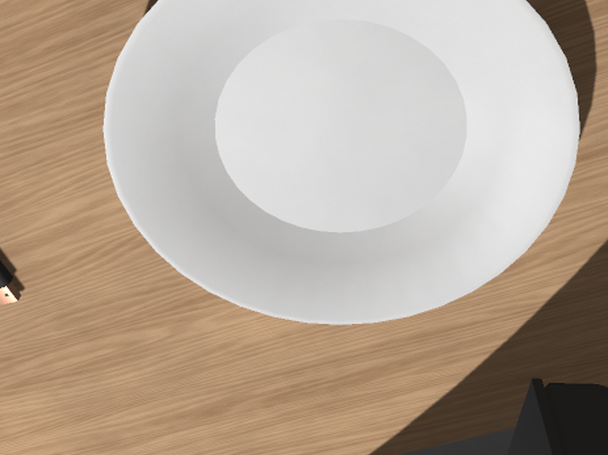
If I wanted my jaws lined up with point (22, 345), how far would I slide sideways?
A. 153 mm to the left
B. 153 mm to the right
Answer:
A
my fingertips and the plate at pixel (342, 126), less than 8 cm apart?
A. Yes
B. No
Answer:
B
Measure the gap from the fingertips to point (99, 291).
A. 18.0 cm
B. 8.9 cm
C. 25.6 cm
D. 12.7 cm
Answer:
C
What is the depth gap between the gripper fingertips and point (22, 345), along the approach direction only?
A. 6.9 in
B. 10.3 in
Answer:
A
